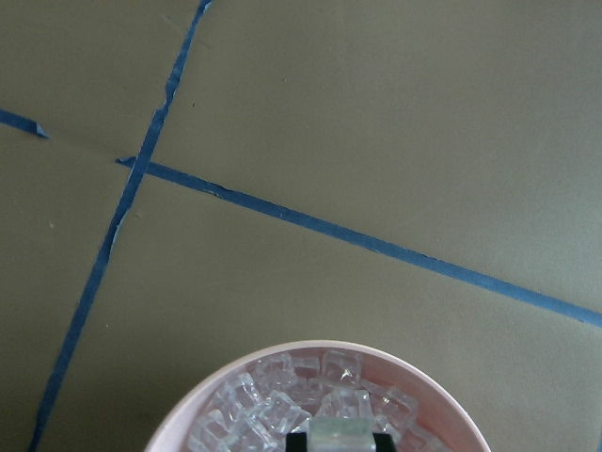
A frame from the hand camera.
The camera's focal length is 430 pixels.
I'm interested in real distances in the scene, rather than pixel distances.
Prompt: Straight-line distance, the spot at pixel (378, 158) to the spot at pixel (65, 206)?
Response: Approximately 0.245m.

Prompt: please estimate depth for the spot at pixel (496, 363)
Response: Approximately 0.334m.

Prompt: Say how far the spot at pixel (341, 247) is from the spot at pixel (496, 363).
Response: Approximately 0.148m.

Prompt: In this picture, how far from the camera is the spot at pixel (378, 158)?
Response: Approximately 0.348m.

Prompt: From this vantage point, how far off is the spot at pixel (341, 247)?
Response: Approximately 0.338m.

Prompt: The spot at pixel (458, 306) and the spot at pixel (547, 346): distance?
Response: Approximately 0.076m.

